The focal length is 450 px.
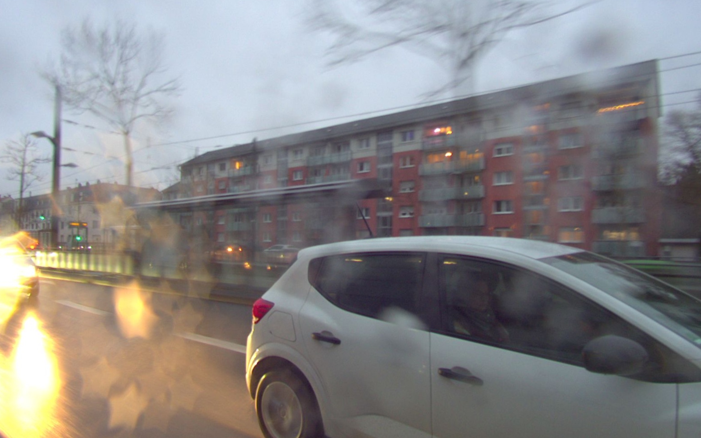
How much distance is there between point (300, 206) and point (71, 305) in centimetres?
568

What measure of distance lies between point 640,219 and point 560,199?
6.01 m

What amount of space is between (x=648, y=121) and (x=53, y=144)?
40.5 meters

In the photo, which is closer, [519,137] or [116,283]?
[116,283]

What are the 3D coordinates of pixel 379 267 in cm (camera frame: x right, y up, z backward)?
(19, -31, -295)

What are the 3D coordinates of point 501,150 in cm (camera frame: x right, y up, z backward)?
(1423, 628, -4393)

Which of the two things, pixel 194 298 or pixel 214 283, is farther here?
pixel 214 283

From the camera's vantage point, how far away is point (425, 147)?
4766cm

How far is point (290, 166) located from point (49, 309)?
50.8m

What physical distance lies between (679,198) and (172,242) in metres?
36.0

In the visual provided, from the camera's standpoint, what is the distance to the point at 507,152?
4340 cm

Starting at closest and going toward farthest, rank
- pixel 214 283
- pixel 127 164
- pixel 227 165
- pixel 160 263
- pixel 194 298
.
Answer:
pixel 194 298 < pixel 214 283 < pixel 160 263 < pixel 127 164 < pixel 227 165

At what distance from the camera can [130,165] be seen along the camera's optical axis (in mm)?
16906

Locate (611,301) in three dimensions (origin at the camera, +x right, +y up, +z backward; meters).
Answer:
(1.70, -0.53, -3.04)

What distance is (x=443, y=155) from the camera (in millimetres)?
48178

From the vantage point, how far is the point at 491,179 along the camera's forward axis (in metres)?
43.7

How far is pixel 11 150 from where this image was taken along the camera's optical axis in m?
23.7

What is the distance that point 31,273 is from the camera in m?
11.5

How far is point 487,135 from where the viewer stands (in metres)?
44.1

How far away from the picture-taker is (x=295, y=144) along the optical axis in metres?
58.9

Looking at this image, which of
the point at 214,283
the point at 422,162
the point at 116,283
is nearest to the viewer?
the point at 214,283

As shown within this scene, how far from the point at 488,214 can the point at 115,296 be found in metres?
37.7

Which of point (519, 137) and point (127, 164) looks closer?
point (127, 164)
